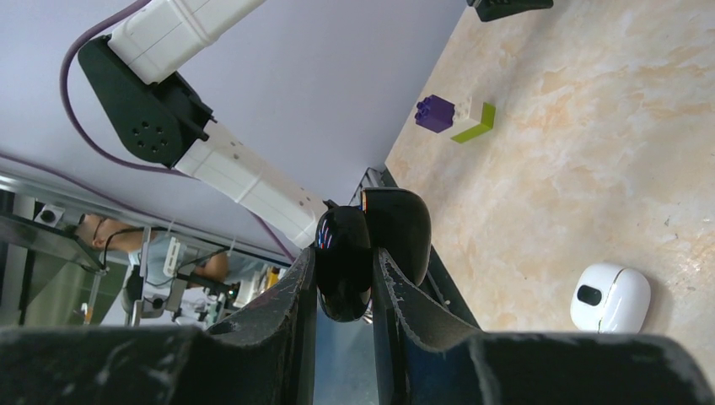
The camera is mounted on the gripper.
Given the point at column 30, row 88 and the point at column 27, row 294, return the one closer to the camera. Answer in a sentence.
The point at column 30, row 88 is the nearer one.

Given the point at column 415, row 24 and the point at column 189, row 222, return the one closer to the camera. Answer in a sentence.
The point at column 415, row 24 is the nearer one.

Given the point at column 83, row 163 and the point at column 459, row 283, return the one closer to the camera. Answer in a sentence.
The point at column 459, row 283 is the nearer one.

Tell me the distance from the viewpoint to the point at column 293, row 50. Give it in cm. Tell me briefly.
68.7 centimetres from the camera.

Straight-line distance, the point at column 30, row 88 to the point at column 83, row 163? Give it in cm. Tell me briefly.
15.2 centimetres

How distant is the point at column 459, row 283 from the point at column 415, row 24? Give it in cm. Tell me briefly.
Roughly 51.6 centimetres.

